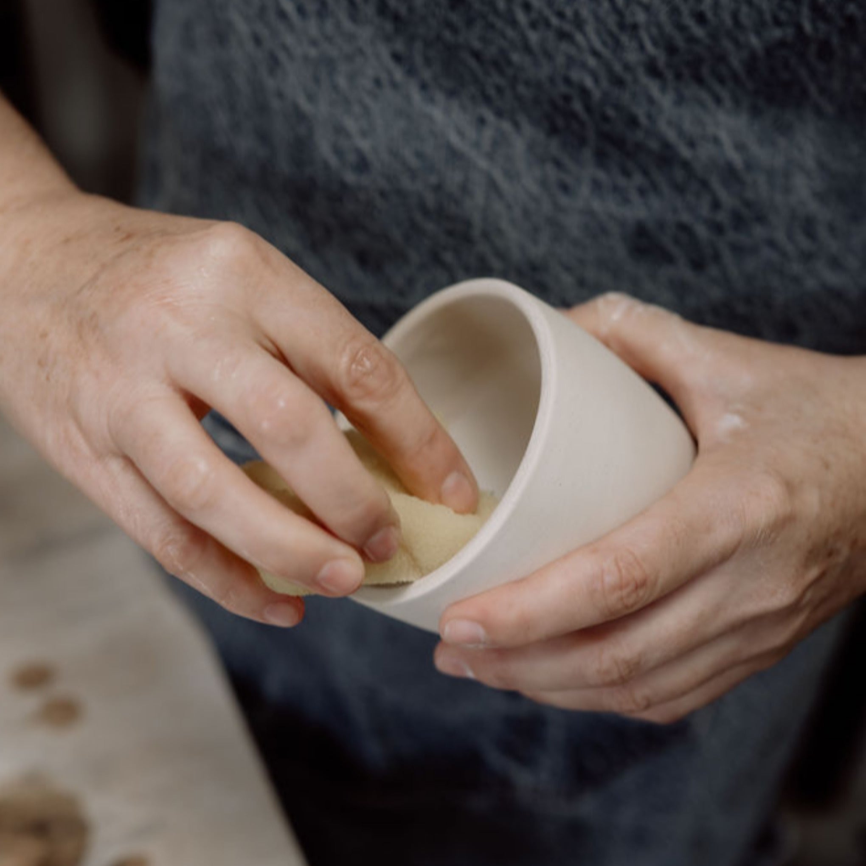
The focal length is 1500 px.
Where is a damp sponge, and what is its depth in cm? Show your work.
Pixel: (415, 522)
Edge pixels: (243, 470), (472, 536)
Size in the image = √((472 - 243)² + (536 - 470)²) = 238 px
Real size ≈ 6.4 cm
Depth = focal length × real size / size in the image = 1500 × 6.4 / 238 = 40.3 cm
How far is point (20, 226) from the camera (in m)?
0.416
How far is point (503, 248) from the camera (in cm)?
51.4
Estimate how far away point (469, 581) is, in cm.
39.0
